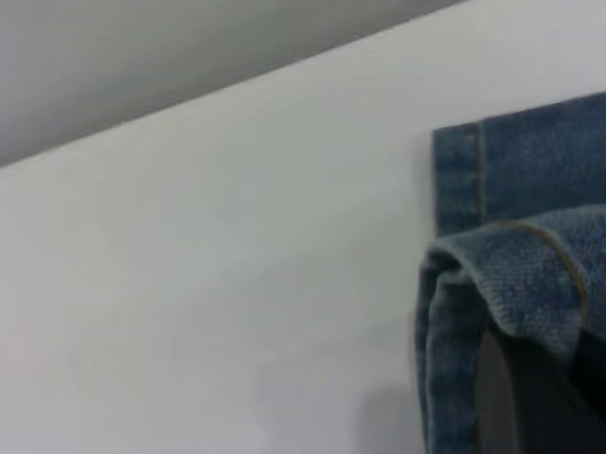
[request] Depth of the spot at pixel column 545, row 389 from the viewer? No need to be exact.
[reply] The camera is 0.10 m from the spot at pixel column 545, row 389.
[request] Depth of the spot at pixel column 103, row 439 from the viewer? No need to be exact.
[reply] The camera is 0.32 m from the spot at pixel column 103, row 439.
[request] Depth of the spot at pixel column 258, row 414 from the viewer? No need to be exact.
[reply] The camera is 0.30 m from the spot at pixel column 258, row 414.
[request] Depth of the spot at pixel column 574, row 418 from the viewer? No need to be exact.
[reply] The camera is 0.09 m from the spot at pixel column 574, row 418.
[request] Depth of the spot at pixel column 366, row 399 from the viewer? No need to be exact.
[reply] The camera is 0.28 m from the spot at pixel column 366, row 399.
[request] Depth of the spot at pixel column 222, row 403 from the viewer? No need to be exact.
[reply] The camera is 0.31 m from the spot at pixel column 222, row 403.
